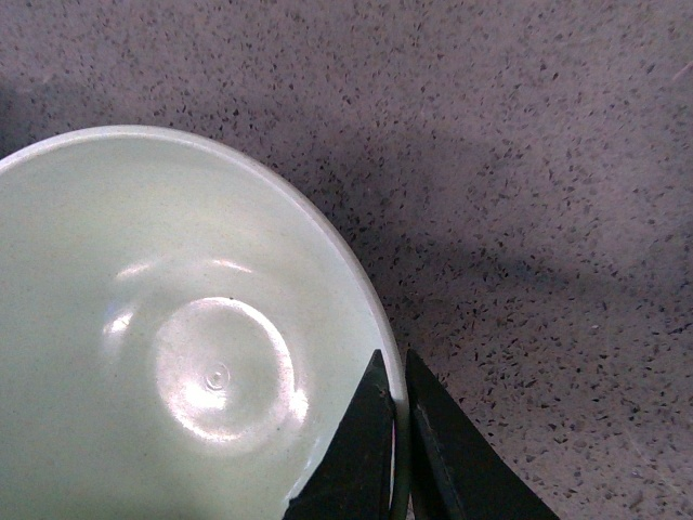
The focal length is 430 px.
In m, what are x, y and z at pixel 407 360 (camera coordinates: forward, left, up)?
(0.096, -0.013, -0.021)

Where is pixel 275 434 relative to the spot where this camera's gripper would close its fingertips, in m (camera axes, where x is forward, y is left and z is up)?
(0.038, 0.031, -0.032)

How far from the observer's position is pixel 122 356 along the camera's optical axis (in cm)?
14.4

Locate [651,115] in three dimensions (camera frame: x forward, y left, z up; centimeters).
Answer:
(15.7, -11.2, 5.5)

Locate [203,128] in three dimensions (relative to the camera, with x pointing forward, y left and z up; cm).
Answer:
(17.9, 6.0, 5.7)

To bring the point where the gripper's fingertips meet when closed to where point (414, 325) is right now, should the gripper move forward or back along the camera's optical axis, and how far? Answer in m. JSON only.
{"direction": "forward", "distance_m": 0.055}

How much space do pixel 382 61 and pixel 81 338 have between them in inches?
5.92

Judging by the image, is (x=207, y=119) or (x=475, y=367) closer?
(x=475, y=367)

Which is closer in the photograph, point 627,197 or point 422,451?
point 422,451

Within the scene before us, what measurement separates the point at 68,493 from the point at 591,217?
0.639 feet

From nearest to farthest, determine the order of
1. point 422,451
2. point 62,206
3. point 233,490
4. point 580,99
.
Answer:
point 422,451 → point 62,206 → point 233,490 → point 580,99

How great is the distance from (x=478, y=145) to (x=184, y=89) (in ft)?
0.408

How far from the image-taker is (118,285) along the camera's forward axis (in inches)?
5.50

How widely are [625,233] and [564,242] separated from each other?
0.069 ft

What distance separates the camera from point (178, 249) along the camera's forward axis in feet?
0.445

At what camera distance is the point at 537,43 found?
16.6cm

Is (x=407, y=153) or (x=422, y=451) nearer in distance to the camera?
(x=422, y=451)

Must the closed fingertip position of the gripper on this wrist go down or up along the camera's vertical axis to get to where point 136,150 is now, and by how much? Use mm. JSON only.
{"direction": "up", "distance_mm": 48}

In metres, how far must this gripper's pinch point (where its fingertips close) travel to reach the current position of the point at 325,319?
0.034

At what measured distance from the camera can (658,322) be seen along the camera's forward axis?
0.146 m

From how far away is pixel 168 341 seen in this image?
5.72 inches

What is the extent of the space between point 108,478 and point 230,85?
15.3 cm

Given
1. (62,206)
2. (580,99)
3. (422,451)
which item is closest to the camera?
(422,451)

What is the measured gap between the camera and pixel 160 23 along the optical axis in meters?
0.190

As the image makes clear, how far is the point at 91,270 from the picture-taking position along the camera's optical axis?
0.438 feet

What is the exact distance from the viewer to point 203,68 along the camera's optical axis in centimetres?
18.4

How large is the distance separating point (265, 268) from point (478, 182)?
0.279ft
